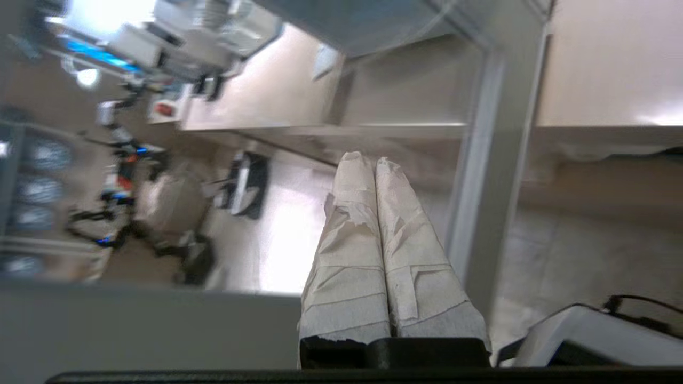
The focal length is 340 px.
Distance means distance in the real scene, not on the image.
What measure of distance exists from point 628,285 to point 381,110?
917 millimetres

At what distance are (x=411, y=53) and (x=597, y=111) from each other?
0.973ft

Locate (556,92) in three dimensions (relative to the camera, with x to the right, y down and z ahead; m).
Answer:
(0.221, -0.103, 0.360)

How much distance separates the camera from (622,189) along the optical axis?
0.701 m

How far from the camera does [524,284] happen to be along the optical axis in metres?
1.190

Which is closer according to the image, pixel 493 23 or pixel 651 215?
pixel 493 23

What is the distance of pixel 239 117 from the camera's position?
47.72 inches

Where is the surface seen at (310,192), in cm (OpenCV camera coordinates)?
(-21.3, -0.1, 229.9)

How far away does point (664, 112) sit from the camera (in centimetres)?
28.7

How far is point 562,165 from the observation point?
78.8cm

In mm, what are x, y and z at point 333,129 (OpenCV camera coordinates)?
(-19, -125, 693)

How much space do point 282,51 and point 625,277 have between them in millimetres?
1169

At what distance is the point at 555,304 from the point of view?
1.107 m

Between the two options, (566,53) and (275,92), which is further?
(275,92)

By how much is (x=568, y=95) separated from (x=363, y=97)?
0.349 m

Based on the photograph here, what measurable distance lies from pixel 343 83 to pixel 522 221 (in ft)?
2.921

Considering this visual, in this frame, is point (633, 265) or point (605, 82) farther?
point (633, 265)

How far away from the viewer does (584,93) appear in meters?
0.339

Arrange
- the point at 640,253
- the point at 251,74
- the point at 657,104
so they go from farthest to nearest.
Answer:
the point at 251,74 → the point at 640,253 → the point at 657,104

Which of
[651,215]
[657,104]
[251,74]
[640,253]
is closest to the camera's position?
[657,104]

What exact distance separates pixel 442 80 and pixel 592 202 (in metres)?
0.528

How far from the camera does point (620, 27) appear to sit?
326 millimetres

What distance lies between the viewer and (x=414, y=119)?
517 mm
